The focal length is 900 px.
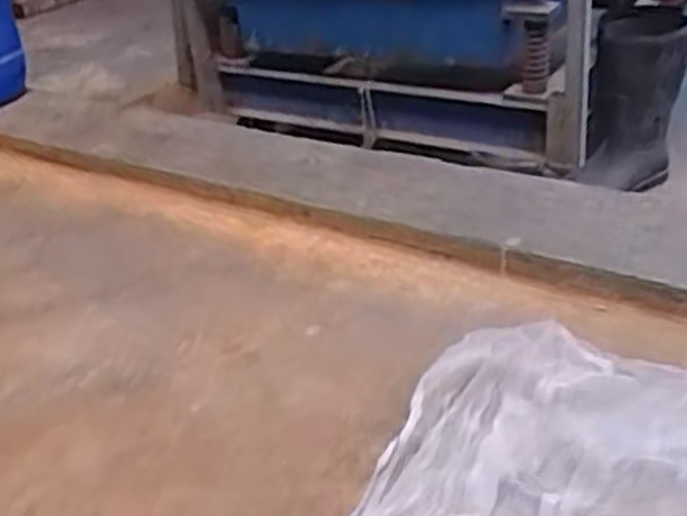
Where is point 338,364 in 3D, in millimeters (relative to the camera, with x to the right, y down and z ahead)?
(-6, 124, 1059)

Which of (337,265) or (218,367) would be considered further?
(337,265)

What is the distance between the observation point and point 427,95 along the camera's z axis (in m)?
1.582

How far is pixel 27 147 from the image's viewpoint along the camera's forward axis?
160.4 cm

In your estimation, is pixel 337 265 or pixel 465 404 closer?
pixel 465 404

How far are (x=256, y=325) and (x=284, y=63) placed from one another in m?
0.730

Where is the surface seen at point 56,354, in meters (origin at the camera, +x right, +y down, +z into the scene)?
(-0.346, 0.116, 1.085)

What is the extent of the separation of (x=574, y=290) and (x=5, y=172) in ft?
3.304

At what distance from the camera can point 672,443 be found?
58.9 cm

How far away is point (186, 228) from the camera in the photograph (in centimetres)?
137.6

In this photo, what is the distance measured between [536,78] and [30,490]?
99.5 centimetres

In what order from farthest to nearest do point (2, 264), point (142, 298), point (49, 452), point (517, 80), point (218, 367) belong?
point (517, 80) → point (2, 264) → point (142, 298) → point (218, 367) → point (49, 452)

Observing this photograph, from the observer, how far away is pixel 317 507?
2.825 ft

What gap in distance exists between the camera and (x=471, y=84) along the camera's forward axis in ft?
5.027

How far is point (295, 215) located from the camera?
4.322 feet

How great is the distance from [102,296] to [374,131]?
0.650m

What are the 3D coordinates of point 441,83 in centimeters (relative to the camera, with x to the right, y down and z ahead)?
(17.0, -30.4, 155.8)

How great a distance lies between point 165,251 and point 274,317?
0.255 meters

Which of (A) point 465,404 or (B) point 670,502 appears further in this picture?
(A) point 465,404

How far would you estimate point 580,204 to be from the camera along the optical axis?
4.084 feet

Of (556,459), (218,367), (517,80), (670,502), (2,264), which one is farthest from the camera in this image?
(517,80)

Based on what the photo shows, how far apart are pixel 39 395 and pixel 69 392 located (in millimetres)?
32

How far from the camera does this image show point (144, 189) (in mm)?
1485
